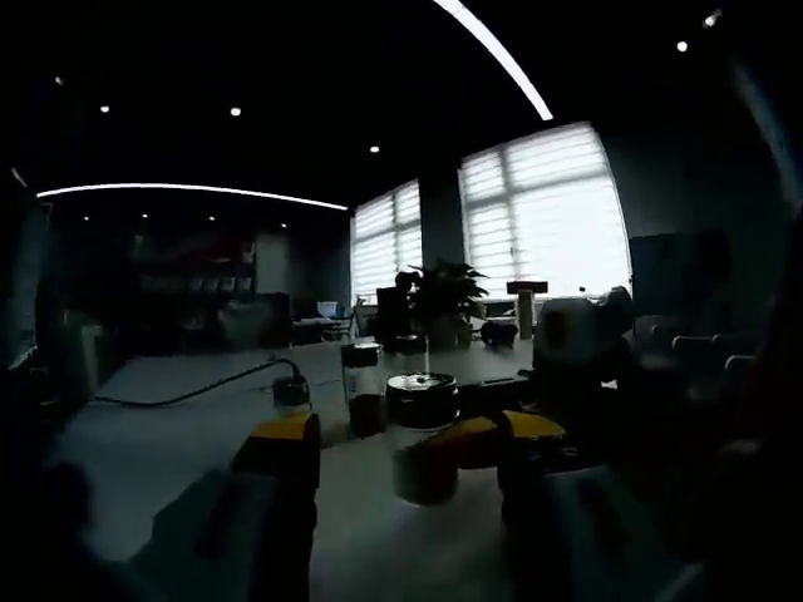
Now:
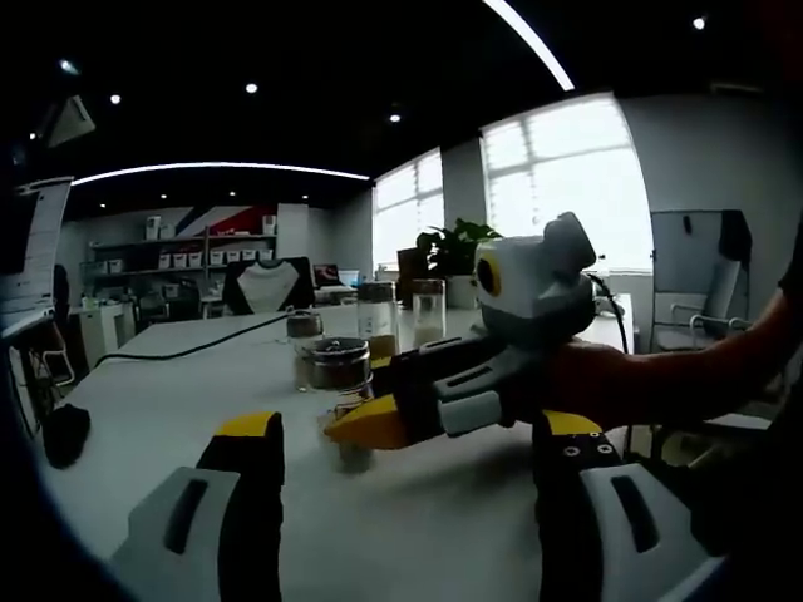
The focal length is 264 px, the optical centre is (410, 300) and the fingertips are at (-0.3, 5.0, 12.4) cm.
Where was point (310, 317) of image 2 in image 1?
[297, 386]
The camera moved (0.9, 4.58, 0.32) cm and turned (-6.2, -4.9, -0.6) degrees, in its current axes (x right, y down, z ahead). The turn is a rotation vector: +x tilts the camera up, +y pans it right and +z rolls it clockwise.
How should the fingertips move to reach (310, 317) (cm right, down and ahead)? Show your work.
Same point in image 1: (297, 386)
Lens distortion: too large to triangulate
Depth ≈ 28.5 cm
Right of the camera ≈ -11.4 cm
Down from the camera ≈ 2.0 cm
From the fingertips = (right, down, depth) − fingertips = (-11.4, 2.0, 28.5) − (-0.3, 5.0, 12.4) = (-11.1, -3.0, 16.1) cm
Between the fingers? no
